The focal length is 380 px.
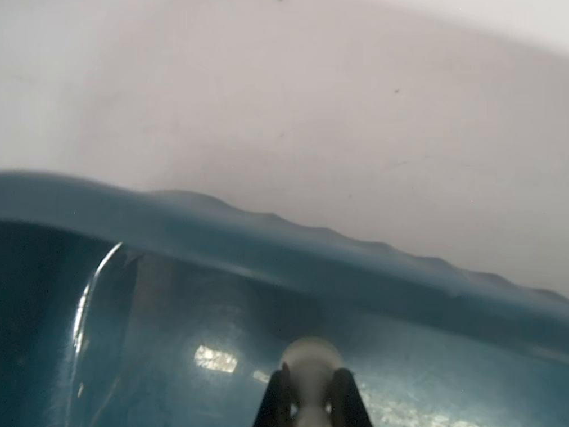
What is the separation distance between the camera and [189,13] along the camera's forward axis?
10.6 cm

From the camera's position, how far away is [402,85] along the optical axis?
10.3 centimetres

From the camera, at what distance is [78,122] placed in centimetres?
11.5

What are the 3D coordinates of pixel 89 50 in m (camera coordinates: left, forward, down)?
(0.056, 0.111, -0.045)

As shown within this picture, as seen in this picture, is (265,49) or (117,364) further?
(117,364)

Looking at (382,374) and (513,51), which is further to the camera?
(382,374)

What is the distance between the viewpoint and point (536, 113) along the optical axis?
3.95 inches

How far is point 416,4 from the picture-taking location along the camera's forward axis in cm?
9.9

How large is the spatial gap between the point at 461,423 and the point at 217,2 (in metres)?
0.140

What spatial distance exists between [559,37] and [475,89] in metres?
0.026

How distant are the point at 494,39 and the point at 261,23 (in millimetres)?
65

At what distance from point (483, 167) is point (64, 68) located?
0.410ft

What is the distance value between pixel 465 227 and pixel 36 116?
130mm

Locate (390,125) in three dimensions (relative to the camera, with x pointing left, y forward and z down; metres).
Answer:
(-0.031, 0.106, -0.024)

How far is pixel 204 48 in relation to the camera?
10.7 centimetres

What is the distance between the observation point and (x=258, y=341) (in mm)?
121

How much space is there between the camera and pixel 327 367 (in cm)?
9.6

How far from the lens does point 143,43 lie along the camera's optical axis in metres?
0.109

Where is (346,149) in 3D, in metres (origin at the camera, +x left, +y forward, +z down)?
(-0.018, 0.108, -0.018)

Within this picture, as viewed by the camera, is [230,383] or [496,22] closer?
[496,22]
